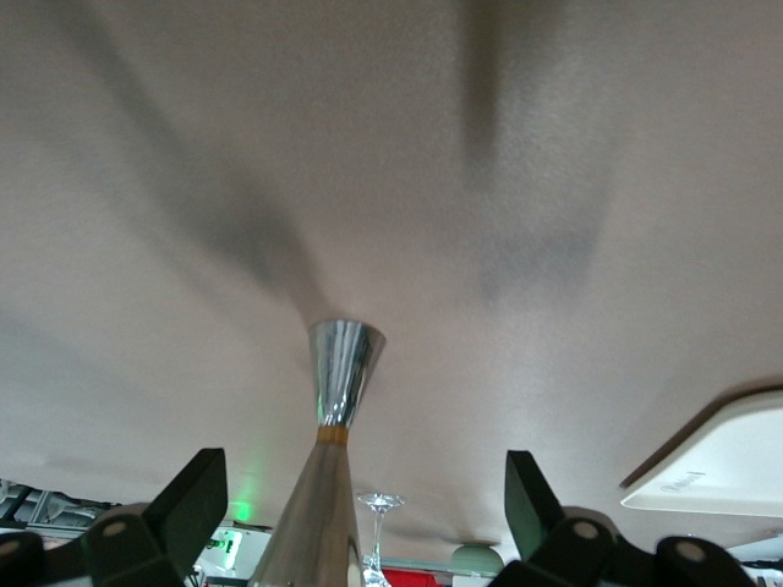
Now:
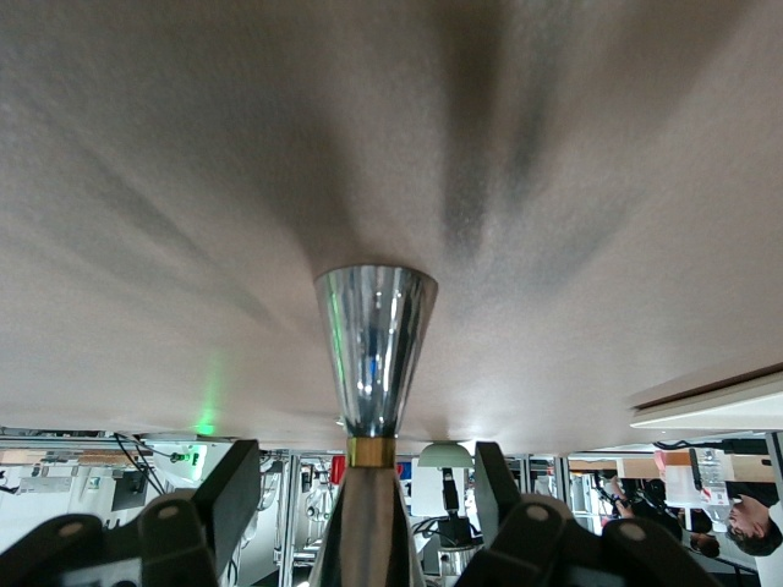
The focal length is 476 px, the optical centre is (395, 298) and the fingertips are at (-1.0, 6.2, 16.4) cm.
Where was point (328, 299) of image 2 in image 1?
[315, 341]
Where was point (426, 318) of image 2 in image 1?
[376, 357]
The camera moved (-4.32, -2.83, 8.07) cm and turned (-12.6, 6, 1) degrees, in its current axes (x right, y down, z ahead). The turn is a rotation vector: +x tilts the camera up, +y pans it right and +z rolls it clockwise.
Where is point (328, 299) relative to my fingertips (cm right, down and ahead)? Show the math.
Same point in image 1: (315, 341)
Lens distortion: small
With the camera's turn undone = (315, 341) rotated by (12.6, -6, -1) degrees = (262, 237)
Disparity in x = 262 - 328 = -66 px
Pixels from centre = 262 - 395 = -133 px
Depth = (focal length * move right - pixels from centre * move ahead) / disparity = (476 * (-4.32) - (-133) * 8.07) / (-66) = (-2056.32 - (-1073.31)) / (-66) = -983.01 / (-66) = 14.9 cm
Right of the camera = (x - centre x) * depth / focal length = (328 - 395) * 14.9 / 476 = -2.1 cm
Down from the camera = (y - centre y) * depth / focal length = (299 - 298) * 14.9 / 476 = 0.0 cm
Offset = (right, down, depth) - fingertips = (-2.1, 0.0, 14.9) - (-1.0, 6.2, 16.4) = (-1.1, -6.2, -1.5) cm
Between the fingers? no
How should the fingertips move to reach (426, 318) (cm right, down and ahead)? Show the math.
Same point in image 1: (376, 357)
Lens distortion: small
With the camera's turn undone = (376, 357) rotated by (12.6, -6, -1) degrees = (326, 253)
Disparity in x = 326 - 426 = -100 px
Pixels from centre = 326 - 395 = -69 px
Depth = (focal length * move right - pixels from centre * move ahead) / disparity = (476 * (-4.32) - (-69) * 8.07) / (-100) = (-2056.32 - (-556.83)) / (-100) = -1499.49 / (-100) = 15.0 cm
Right of the camera = (x - centre x) * depth / focal length = (426 - 395) * 15.0 / 476 = 1.0 cm
Down from the camera = (y - centre y) * depth / focal length = (318 - 298) * 15.0 / 476 = 0.6 cm
Offset = (right, down, depth) - fingertips = (1.0, 0.6, 15.0) - (-1.0, 6.2, 16.4) = (2.0, -5.6, -1.4) cm
Between the fingers? no
